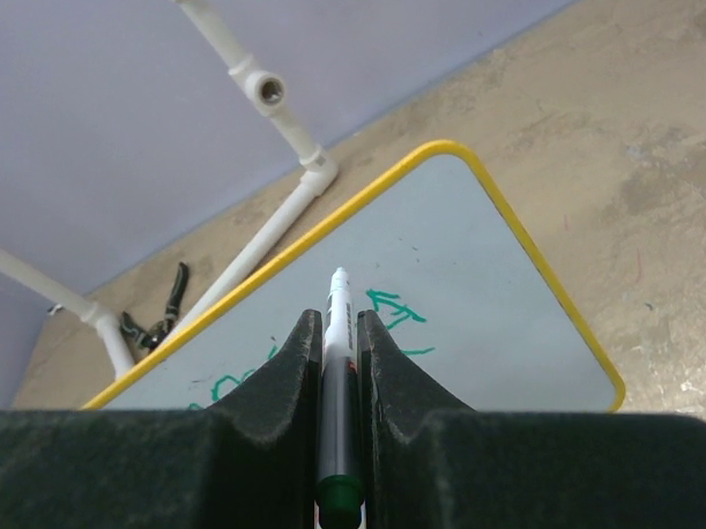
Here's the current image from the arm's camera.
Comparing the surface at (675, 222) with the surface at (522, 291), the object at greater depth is the surface at (675, 222).
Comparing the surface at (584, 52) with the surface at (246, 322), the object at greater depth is the surface at (584, 52).
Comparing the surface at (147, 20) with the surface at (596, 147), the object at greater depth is the surface at (147, 20).
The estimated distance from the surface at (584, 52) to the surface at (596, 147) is 14 cm.
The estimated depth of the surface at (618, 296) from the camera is 37 cm.
